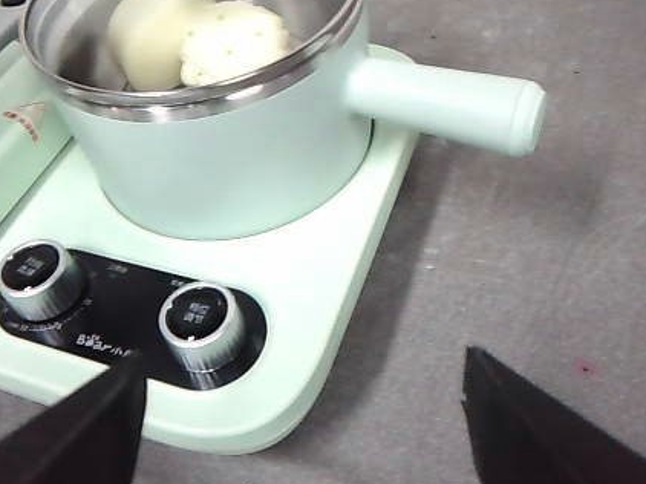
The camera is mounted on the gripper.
How far does the spot at (115, 118) lie from the point of view of this shot? Answer in m. Return JSON.
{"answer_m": 0.280}
How far does the spot at (118, 319) lie from the point of view of this shot? Answer in m. Return JSON.
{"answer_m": 0.311}
How far does the spot at (571, 282) lie from the point of view of this shot? Answer in m. Return JSON.
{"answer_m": 0.362}
How far does the spot at (642, 320) lie from the point of view of this shot? Answer in m. Return JSON.
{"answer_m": 0.344}
How far does the spot at (417, 39) lie from the point of view of this shot? Answer in m. Return JSON.
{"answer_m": 0.504}
How far does the spot at (444, 282) lie from the point of view of this shot? Answer in m. Return JSON.
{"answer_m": 0.370}
need distance the spot at (444, 282) to the spot at (115, 118)
Answer in m. Return JSON.
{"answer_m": 0.189}
